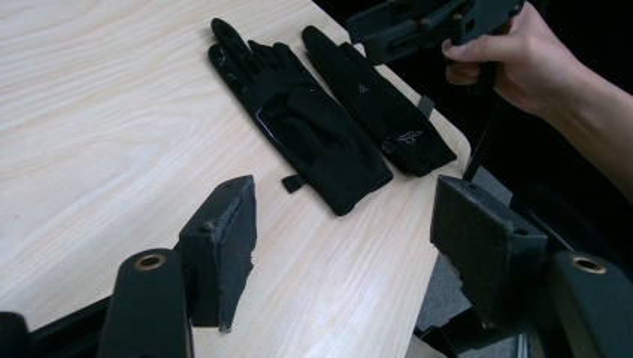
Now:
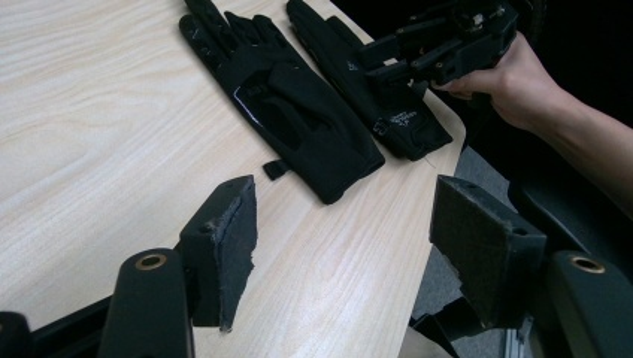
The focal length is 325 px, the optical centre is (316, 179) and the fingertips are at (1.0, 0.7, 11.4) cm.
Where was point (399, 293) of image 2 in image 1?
[405, 299]
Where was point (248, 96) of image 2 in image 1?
[269, 117]
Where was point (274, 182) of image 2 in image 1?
[292, 195]
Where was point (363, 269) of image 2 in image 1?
[372, 276]
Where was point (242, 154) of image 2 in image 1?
[263, 169]
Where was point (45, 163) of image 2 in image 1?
[98, 175]
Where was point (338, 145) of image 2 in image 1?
[349, 161]
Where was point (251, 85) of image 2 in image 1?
[271, 107]
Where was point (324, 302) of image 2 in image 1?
[337, 304]
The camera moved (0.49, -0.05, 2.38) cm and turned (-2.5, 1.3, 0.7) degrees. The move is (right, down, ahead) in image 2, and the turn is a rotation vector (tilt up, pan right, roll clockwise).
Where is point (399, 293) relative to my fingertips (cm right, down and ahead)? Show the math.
Match in image 1: (405, 299)
Lens distortion: small, but there's too little parallax to triangulate reliably
Estimated depth: about 23.9 cm
Right of the camera = (x - centre x) * depth / focal length = (399 - 316) * 23.9 / 325 = 6.1 cm
Down from the camera = (y - centre y) * depth / focal length = (293 - 179) * 23.9 / 325 = 8.4 cm
Offset = (right, down, depth) - fingertips = (6.1, 8.4, 23.9) - (1.0, 0.7, 11.4) = (5.1, 7.7, 12.5) cm
Between the fingers? no
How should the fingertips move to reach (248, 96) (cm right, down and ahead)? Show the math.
Match in image 1: (269, 117)
Lens distortion: small
With the camera's turn undone = (269, 117) rotated by (2.5, -1.3, -0.7) degrees = (260, 103)
Disparity in x = 260 - 248 = 12 px
Pixels from centre = 260 - 316 = -56 px
Depth = (focal length * move right - pixels from centre * move ahead) / disparity = (325 * 0.49 - (-56) * 2.38) / 12 = (159.25 - (-133.28)) / 12 = 292.53 / 12 = 24.4 cm
Right of the camera = (x - centre x) * depth / focal length = (248 - 316) * 24.4 / 325 = -5.1 cm
Down from the camera = (y - centre y) * depth / focal length = (96 - 179) * 24.4 / 325 = -6.2 cm
Offset = (right, down, depth) - fingertips = (-5.1, -6.2, 24.4) - (1.0, 0.7, 11.4) = (-6.1, -6.9, 13.0) cm
Between the fingers? no
